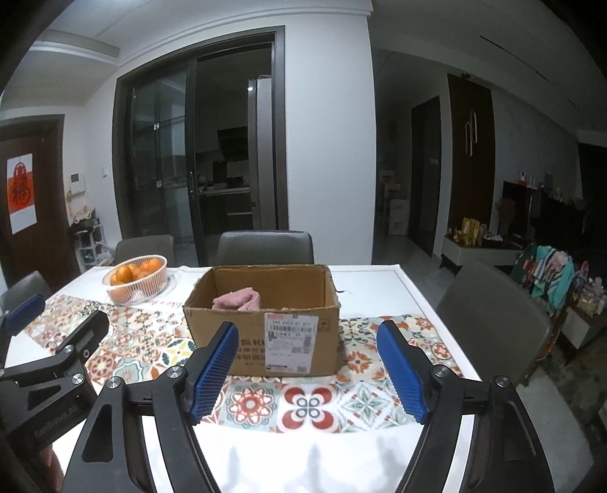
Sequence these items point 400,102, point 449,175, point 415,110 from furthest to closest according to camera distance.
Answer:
1. point 400,102
2. point 415,110
3. point 449,175

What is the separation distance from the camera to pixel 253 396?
0.329 m

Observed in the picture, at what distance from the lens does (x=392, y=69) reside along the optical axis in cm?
225.2

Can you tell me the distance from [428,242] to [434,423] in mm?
3229

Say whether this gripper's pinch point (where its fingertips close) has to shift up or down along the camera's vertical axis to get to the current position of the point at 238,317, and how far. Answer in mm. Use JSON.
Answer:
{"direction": "down", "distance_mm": 42}

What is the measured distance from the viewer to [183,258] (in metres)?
1.853

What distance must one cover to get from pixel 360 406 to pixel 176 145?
6.468ft

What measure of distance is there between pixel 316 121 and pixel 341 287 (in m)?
1.166

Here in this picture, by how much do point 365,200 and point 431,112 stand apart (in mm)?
2071

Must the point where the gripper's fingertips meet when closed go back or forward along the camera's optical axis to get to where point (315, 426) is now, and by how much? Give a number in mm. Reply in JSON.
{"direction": "forward", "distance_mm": 151}

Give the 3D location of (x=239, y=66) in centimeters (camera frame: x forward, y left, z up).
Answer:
(220.3, 89.8, 258.1)

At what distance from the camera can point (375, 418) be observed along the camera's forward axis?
284 millimetres

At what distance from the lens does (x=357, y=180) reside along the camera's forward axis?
1451 mm

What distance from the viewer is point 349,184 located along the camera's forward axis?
4.809ft

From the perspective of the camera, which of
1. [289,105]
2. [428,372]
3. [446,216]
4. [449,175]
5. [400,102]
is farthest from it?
[400,102]

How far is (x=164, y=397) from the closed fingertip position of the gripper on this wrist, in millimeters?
87

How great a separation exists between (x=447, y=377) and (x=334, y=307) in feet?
0.805

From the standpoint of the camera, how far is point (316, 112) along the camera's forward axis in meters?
1.284

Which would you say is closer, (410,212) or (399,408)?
(399,408)

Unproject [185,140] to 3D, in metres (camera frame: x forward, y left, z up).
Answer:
(1.429, 0.922, 0.919)

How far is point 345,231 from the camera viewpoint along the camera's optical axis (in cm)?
158.9

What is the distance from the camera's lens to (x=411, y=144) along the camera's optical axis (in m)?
3.050

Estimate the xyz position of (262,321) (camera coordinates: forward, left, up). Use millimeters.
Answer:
(315, 62, -84)

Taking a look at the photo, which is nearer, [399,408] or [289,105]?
[399,408]

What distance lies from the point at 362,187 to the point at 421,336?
3.988ft

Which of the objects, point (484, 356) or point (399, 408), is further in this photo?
point (484, 356)

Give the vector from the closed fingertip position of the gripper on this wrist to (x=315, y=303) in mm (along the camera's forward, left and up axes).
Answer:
(344, -16, -51)
